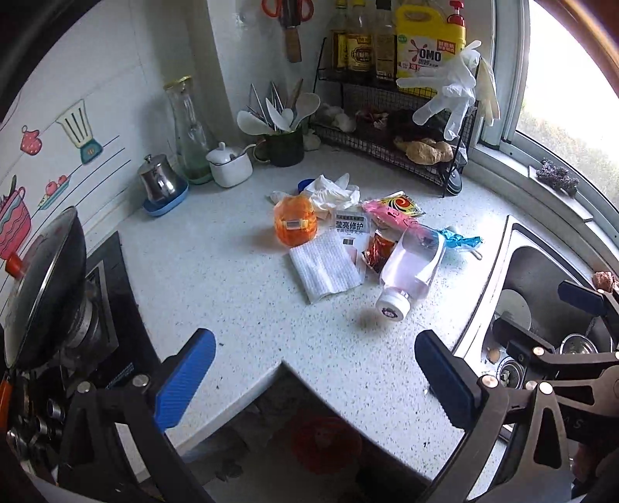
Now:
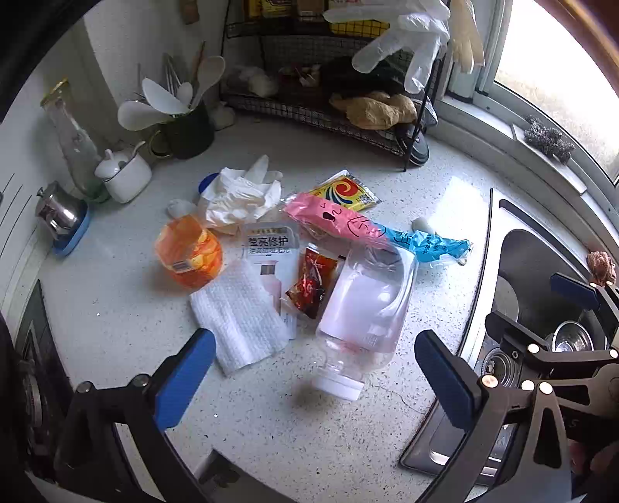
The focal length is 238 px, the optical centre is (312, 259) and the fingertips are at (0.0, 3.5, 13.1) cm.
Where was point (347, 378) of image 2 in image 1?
[401, 295]
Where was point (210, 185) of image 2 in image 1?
[311, 184]
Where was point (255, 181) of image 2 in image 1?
[341, 188]
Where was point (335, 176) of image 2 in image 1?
[395, 194]
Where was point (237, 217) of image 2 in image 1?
[330, 206]
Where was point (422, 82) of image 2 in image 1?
[455, 133]
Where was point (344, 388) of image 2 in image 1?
[399, 301]
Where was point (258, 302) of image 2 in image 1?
[341, 257]
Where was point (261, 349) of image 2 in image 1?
[340, 285]
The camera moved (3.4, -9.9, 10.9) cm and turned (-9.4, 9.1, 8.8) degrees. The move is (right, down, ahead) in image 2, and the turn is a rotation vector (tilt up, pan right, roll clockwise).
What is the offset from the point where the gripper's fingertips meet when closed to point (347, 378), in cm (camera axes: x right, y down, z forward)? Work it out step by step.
Same point in image 1: (401, 295)
Lens distortion: too large to triangulate
Estimated depth ≈ 15.3 cm
Right of the camera ≈ 2.5 cm
Down from the camera ≈ 8.4 cm
From the fingertips = (right, down, depth) - fingertips = (2.5, 8.4, 15.3) - (0.0, 3.5, 13.1) = (2.5, 4.9, 2.2) cm
Between the fingers? no
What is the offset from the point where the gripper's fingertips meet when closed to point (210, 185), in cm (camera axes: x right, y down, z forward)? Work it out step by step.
Same point in image 1: (311, 184)
Lens distortion: too large to triangulate
Estimated depth ≈ 25.3 cm
Right of the camera ≈ -12.1 cm
Down from the camera ≈ -8.8 cm
From the fingertips = (right, down, depth) - fingertips = (-12.1, -8.8, 25.3) - (0.0, 3.5, 13.1) = (-12.1, -12.3, 12.2) cm
Between the fingers? no
